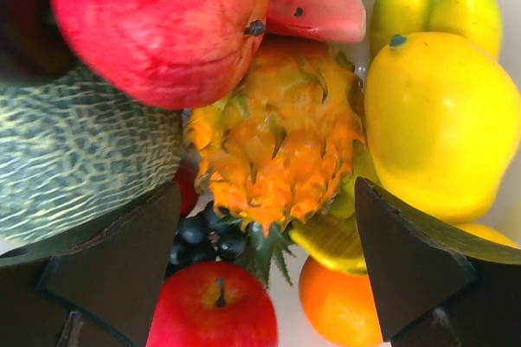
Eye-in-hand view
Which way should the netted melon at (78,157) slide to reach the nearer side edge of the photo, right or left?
left
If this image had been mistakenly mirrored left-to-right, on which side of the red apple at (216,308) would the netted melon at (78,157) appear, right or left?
right
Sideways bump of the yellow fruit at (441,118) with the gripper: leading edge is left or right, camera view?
right
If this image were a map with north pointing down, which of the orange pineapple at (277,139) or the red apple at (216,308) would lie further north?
the red apple
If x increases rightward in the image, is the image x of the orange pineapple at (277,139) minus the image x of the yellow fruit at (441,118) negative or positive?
negative
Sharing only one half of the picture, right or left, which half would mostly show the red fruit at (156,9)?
left
